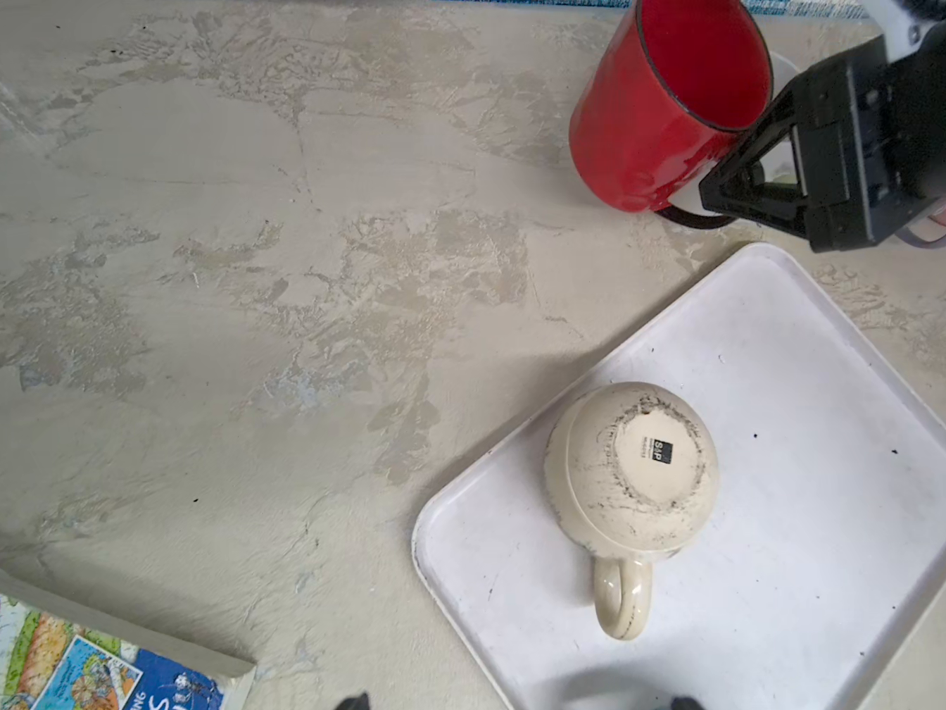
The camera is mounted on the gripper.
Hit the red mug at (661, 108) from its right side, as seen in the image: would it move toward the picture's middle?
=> yes
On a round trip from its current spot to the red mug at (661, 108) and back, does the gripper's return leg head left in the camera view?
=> yes
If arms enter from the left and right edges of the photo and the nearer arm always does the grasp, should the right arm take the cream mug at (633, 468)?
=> yes
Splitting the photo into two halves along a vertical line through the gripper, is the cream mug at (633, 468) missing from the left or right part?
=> left
